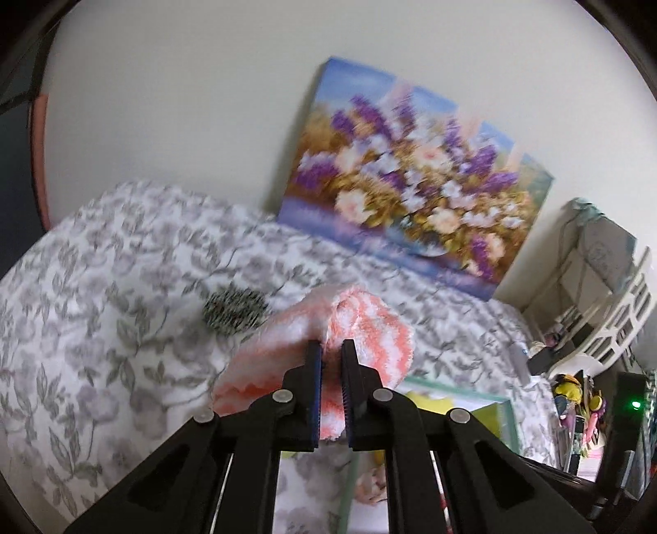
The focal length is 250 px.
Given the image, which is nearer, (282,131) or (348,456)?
(348,456)

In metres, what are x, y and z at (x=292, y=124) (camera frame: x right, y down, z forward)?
(-0.076, -0.347, 0.473)

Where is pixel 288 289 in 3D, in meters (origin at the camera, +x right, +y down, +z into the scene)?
(-0.065, 0.012, 0.414)

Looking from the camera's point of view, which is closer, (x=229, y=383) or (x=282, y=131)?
(x=229, y=383)

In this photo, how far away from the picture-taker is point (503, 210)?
466 millimetres

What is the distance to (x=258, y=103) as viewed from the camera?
44.5 centimetres

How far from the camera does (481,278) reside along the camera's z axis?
560 millimetres

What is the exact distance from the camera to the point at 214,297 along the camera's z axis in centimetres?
31.7

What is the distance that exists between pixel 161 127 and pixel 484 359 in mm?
963

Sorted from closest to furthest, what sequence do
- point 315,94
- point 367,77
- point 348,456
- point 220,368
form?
point 348,456
point 220,368
point 367,77
point 315,94

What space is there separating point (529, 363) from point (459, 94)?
23.54 inches

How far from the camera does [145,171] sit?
1.784ft

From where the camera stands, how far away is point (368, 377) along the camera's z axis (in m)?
0.090

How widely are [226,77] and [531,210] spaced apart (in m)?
0.794

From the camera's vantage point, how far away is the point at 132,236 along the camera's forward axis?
0.378m

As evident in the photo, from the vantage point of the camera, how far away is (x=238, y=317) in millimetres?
311

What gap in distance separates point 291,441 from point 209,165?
65.1 cm
